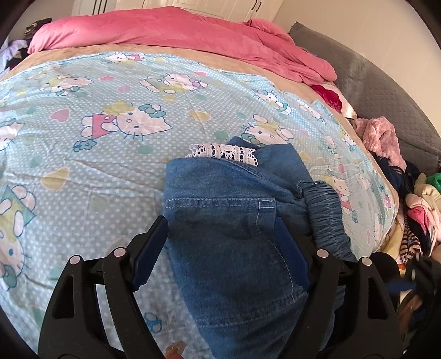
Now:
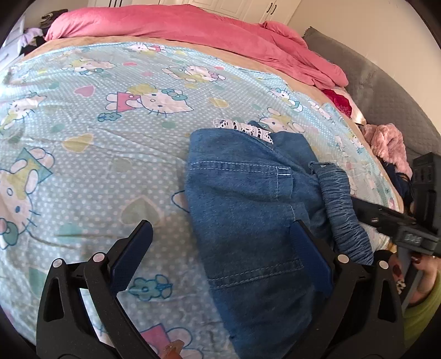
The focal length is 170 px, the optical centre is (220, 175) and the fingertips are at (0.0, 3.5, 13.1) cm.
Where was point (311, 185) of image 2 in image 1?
[298, 214]
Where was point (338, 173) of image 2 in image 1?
[329, 196]
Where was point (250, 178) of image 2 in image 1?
[229, 214]
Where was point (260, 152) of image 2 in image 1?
[242, 178]
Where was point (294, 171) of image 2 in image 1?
[279, 202]
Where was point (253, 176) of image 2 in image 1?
[232, 212]
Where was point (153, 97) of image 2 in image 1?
[129, 117]
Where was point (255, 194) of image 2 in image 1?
[235, 230]
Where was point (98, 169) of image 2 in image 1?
[77, 210]
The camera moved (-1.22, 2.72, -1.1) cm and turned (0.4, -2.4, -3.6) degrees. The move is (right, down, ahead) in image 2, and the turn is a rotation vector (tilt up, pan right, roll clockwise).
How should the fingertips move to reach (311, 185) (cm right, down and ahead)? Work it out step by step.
Match in image 1: (298, 214)
Lens distortion: too large to triangulate
Depth ≈ 14.3 cm
Right of the camera ≈ 8.6 cm
Down from the camera ≈ 0.9 cm
Offset = (right, down, depth) − fingertips = (8.6, 0.9, 14.3) − (0.0, 3.5, 13.1) = (8.6, -2.6, 1.2) cm
If I closed now, would that point be between the fingertips? no
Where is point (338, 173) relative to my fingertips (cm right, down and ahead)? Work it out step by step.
Match in image 1: (329, 196)
Lens distortion: too large to triangulate
Depth ≈ 13.9 cm
Right of the camera ≈ 11.8 cm
Down from the camera ≈ -0.3 cm
Offset = (right, down, depth) − fingertips = (11.8, -0.3, 13.9) − (0.0, 3.5, 13.1) = (11.8, -3.8, 0.8) cm
If I closed now, would that point be between the fingertips? no
